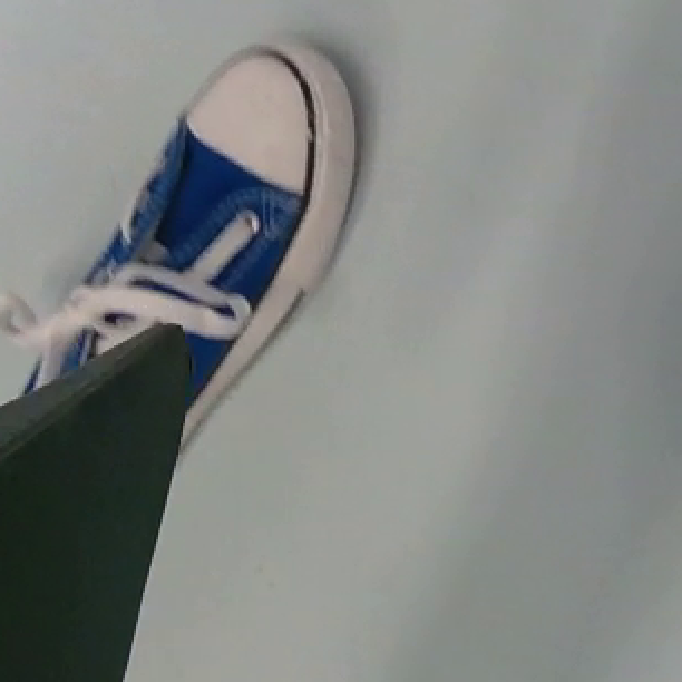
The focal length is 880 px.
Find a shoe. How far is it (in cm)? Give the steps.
Pixel: (223, 241)
Opposite edges: (143, 190), (279, 322)
Size in pixels = sqrt((279 - 143)^2 + (322 - 190)^2) = 190 px
Physical size: about 8.1 cm
Distance = focal length * physical size / size in pixels = 880 * 8.1 / 190 = 37.5 cm
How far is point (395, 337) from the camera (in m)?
0.38
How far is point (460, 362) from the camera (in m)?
0.36
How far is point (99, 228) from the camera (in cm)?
44.2
